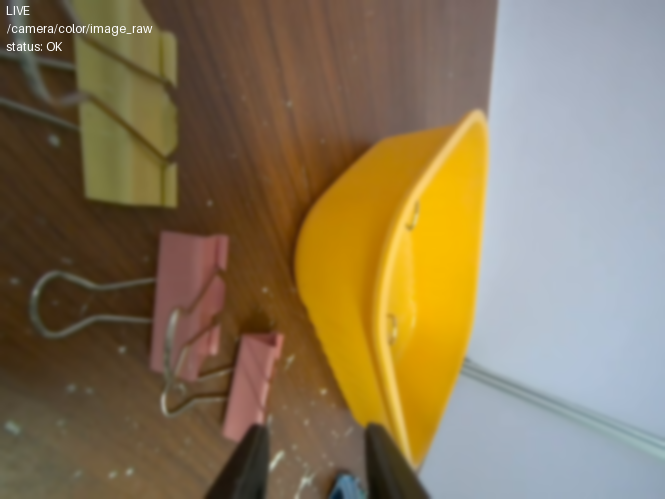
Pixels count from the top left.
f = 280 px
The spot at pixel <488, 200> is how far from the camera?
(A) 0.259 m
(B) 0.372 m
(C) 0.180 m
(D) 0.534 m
(D) 0.534 m
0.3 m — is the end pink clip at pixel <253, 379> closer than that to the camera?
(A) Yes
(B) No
(A) Yes
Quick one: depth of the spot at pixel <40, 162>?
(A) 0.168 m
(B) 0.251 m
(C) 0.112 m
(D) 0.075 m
(D) 0.075 m
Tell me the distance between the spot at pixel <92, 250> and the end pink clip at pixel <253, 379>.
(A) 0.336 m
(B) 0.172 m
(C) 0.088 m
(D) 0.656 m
(C) 0.088 m
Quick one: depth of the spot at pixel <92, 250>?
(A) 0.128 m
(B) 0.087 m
(B) 0.087 m
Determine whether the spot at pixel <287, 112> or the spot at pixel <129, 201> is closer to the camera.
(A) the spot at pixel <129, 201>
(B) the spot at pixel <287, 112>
(A) the spot at pixel <129, 201>
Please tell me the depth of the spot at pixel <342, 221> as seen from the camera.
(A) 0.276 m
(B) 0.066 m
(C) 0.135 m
(C) 0.135 m
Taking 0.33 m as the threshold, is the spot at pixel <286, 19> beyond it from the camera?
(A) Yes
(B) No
(B) No
